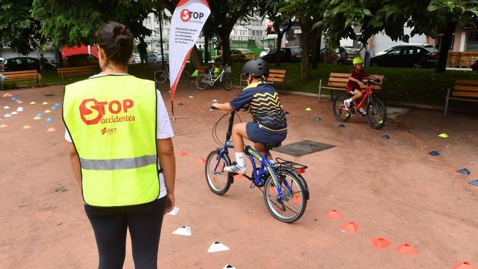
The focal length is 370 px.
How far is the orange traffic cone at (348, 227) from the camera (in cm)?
403.5
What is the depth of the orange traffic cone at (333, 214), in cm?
432.8
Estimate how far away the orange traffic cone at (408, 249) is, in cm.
356.8
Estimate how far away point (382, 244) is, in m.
3.686
